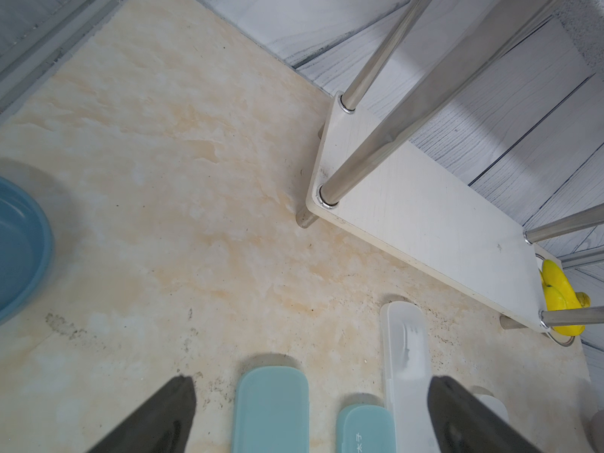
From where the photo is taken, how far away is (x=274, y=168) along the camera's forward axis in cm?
35.4

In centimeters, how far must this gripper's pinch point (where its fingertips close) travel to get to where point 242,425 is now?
18.5

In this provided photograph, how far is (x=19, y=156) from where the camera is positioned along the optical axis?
0.755 ft

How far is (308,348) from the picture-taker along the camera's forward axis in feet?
0.95

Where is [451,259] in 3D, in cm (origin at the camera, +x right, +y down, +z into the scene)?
(21.7, 4.5, 36.5)

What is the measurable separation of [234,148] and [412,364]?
356 millimetres

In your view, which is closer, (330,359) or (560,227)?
(330,359)

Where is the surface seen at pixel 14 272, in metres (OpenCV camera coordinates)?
(-0.224, 0.034, 0.199)

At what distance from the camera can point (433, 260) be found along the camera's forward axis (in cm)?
34.6

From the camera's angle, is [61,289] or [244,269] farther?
[244,269]

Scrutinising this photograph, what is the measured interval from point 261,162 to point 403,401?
1.122 ft

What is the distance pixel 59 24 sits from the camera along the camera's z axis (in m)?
0.30

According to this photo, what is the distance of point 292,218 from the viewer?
1.115 ft

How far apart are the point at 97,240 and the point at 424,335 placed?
1.340 feet

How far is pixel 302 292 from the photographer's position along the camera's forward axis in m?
0.31

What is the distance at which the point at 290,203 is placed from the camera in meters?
0.35

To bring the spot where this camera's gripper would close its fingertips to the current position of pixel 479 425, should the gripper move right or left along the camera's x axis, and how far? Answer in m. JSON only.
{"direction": "right", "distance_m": 0.045}

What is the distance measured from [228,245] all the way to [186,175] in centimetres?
8.9

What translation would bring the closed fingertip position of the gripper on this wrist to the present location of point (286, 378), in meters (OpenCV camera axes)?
(-0.017, 0.091, 0.162)

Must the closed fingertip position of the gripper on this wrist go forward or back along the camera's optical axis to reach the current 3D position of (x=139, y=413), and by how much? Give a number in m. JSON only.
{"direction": "back", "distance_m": 0.021}

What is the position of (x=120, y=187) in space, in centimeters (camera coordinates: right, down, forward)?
(-18.1, -3.5, 25.8)

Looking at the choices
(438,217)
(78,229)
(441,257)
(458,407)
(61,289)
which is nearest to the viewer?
(458,407)

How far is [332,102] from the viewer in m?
0.37

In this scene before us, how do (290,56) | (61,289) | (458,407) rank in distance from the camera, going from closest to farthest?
(458,407) → (61,289) → (290,56)

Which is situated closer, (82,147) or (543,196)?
(82,147)

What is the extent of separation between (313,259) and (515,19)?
0.26 meters

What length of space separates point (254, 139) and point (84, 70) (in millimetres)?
189
